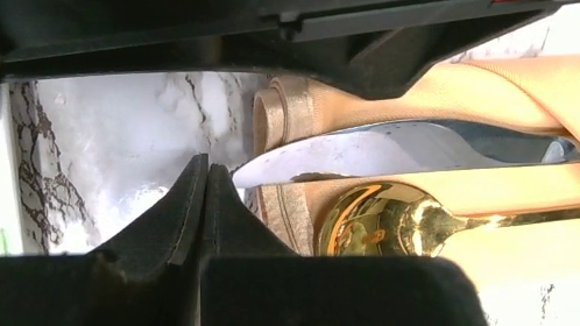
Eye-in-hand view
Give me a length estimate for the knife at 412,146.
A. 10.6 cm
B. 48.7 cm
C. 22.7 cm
A.
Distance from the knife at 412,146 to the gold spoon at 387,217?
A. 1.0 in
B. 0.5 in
A.
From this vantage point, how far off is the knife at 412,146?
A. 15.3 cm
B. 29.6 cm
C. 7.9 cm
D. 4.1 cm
A.
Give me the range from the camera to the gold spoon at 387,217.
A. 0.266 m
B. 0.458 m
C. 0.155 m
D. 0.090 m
C.
